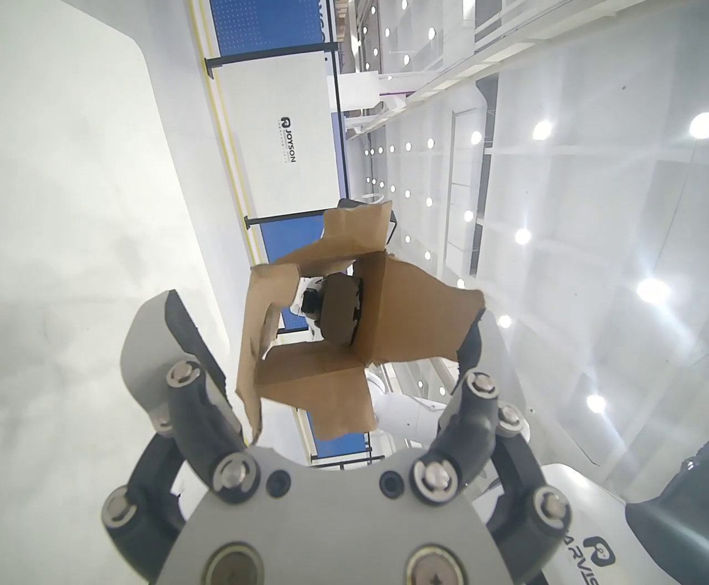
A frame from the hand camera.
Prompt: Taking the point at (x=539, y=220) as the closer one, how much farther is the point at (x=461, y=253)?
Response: about 1.81 m

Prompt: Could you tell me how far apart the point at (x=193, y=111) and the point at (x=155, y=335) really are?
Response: about 2.58 m

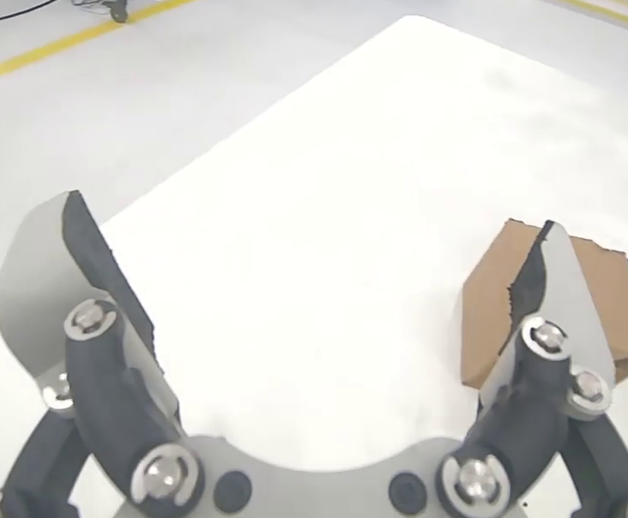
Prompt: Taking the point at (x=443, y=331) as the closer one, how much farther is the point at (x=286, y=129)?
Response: about 0.12 m

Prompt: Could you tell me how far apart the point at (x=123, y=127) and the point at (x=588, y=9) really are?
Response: about 2.75 m

